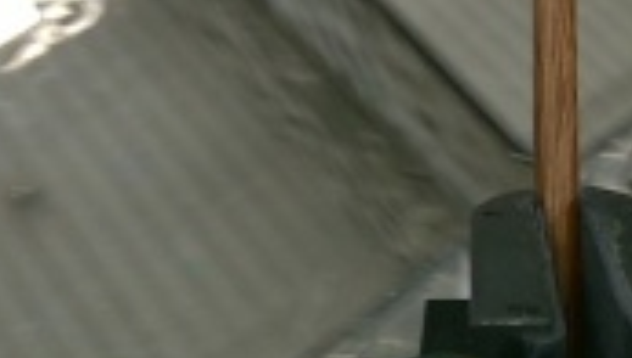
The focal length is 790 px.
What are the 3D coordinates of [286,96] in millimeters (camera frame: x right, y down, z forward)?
(-9, -28, 280)

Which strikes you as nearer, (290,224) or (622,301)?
(622,301)

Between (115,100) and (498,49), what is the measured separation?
0.134 m

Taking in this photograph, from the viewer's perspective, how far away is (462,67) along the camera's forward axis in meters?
0.278

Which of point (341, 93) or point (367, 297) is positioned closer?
point (367, 297)

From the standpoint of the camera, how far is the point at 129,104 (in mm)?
289

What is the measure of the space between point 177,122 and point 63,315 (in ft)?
0.236

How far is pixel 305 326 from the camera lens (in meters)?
0.236

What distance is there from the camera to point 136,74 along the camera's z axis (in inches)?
11.61

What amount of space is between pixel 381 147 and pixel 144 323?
0.089 m

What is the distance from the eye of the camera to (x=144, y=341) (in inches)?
9.50

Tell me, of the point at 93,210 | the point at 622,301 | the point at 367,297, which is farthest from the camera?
the point at 93,210

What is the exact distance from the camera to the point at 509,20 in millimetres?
287

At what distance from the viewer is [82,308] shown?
0.250 metres

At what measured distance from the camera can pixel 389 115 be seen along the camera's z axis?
0.239m

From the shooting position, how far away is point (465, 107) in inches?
7.14

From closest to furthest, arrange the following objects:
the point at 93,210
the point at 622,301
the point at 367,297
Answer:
the point at 622,301 → the point at 367,297 → the point at 93,210

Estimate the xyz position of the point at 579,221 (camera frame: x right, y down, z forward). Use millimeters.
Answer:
(32, 5, 94)

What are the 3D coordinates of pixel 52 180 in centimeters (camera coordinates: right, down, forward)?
(-8.1, 0.1, 27.6)

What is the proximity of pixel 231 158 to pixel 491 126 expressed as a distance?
11.5 centimetres

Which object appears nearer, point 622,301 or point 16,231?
point 622,301

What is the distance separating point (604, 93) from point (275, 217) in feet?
0.392

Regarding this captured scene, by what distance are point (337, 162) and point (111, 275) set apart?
0.076m
